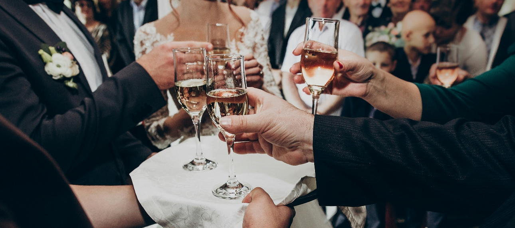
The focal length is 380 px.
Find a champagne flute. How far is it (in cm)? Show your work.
Location: (225, 106)
Edge pixels: (224, 54), (232, 199)
Size in the image = √((232 - 224)² + (199 - 54)²) = 145 px
Actual size ≈ 19.1 cm
Depth = focal length · actual size / size in the image = 380 · 19.1 / 145 = 50.1 cm
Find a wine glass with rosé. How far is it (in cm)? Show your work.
Location: (319, 55)
Edge pixels: (313, 114), (323, 18)
Size in the image = √((323 - 313)² + (114 - 18)²) = 97 px
Actual size ≈ 15.7 cm
Depth = focal length · actual size / size in the image = 380 · 15.7 / 97 = 61.5 cm
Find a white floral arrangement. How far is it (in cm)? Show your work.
Location: (60, 63)
Edge pixels: (44, 44), (78, 88)
Size in the image = √((78 - 44)² + (88 - 44)²) = 56 px
Actual size ≈ 9.9 cm
Depth = focal length · actual size / size in the image = 380 · 9.9 / 56 = 67.2 cm
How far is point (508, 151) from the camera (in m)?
0.504
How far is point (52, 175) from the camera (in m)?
0.329
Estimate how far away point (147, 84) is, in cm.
70.2
